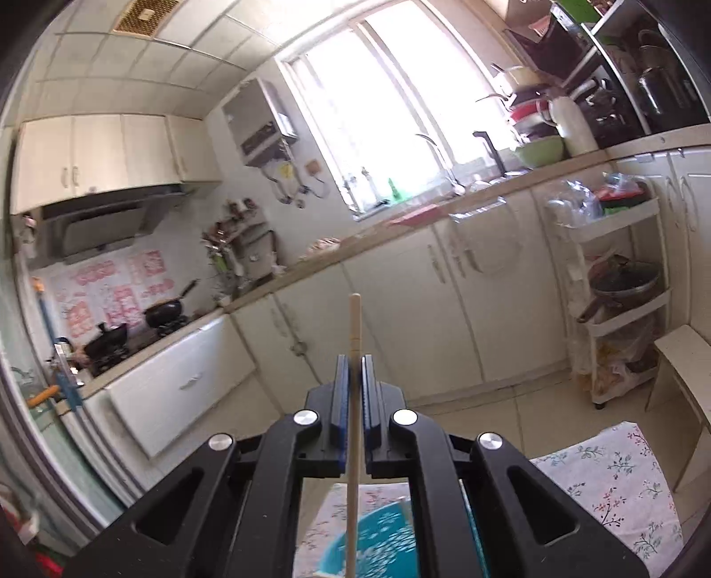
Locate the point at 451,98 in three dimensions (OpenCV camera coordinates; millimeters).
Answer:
(535, -1114, 1165)

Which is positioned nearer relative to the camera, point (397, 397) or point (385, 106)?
point (397, 397)

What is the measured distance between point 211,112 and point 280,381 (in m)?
2.049

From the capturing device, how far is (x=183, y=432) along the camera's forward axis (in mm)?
886

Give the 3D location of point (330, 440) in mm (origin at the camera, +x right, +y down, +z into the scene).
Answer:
(-8, 44, 77)

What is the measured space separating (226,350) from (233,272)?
2.211 ft

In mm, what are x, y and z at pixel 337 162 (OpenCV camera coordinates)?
(-106, -808, 1486)

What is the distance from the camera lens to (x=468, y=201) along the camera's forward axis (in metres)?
0.789

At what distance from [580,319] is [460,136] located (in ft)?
3.894

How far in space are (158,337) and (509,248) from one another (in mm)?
1690

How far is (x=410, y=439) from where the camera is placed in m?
0.073

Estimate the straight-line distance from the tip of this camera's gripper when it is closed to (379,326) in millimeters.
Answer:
938

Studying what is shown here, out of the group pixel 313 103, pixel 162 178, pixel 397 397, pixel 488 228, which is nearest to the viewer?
pixel 397 397

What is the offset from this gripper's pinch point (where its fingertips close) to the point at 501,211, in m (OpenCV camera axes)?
(0.408, -0.279, 0.534)

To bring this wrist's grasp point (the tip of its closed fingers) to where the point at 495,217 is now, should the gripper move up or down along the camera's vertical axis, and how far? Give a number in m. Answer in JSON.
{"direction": "up", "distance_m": 0.262}

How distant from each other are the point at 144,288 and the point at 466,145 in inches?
83.47

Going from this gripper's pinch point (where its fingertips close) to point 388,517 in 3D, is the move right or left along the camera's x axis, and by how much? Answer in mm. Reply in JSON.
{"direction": "right", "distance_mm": 26}

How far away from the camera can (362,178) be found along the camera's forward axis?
4.828 ft

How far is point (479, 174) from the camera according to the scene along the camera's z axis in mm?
1217

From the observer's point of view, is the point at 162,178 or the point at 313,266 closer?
the point at 313,266

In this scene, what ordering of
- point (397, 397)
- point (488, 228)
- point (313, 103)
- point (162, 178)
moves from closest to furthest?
1. point (397, 397)
2. point (488, 228)
3. point (162, 178)
4. point (313, 103)

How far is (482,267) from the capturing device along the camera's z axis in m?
0.753

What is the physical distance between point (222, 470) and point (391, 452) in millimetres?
48

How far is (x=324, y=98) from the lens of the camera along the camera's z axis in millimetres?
1378

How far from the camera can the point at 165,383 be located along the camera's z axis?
0.885 meters

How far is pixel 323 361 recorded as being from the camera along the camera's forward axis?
121.5 centimetres

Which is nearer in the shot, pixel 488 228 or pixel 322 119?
pixel 488 228
